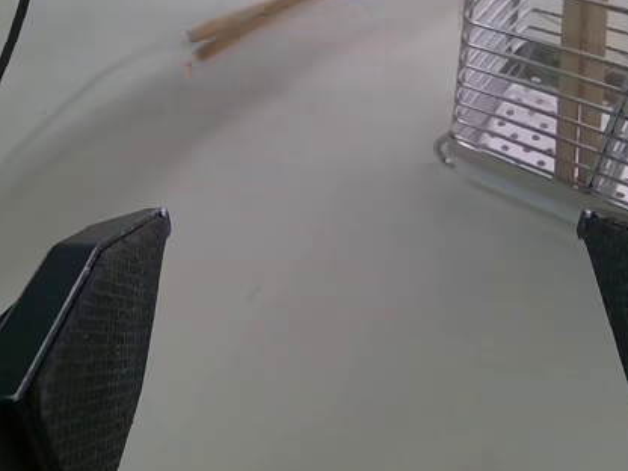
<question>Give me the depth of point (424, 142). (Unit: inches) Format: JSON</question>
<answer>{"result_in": 12.3}</answer>
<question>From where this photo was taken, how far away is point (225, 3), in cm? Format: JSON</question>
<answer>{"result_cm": 40.8}</answer>
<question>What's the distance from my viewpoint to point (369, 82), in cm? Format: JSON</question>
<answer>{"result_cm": 34.6}</answer>
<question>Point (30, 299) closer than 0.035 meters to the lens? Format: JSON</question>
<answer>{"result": false}</answer>
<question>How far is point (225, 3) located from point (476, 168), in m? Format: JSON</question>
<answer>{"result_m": 0.224}</answer>
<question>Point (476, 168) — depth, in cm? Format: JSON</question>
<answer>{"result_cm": 29.6}</answer>
